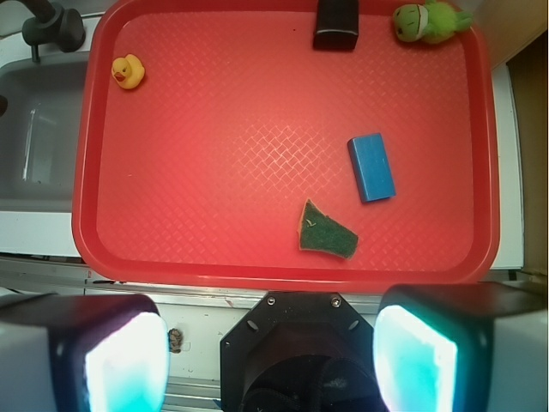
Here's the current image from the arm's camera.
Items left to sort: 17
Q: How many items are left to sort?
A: There are 17 items left to sort.
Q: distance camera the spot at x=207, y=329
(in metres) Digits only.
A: 0.281
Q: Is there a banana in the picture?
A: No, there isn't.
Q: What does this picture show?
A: A view from above, with a gripper at the bottom edge, shows a red tray holding several small items, including a rubber duck, a blue block, a green plush toy, a black object and a green piece that looks like a sponge.
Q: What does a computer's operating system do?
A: It manages the computer's hardware and lets other programs run on it.
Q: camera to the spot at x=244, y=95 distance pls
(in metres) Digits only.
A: 0.288
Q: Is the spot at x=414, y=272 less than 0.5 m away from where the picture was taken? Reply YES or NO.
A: YES
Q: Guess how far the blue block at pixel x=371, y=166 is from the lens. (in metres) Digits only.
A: 0.262
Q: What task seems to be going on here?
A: Possibly picking up or sorting small objects.
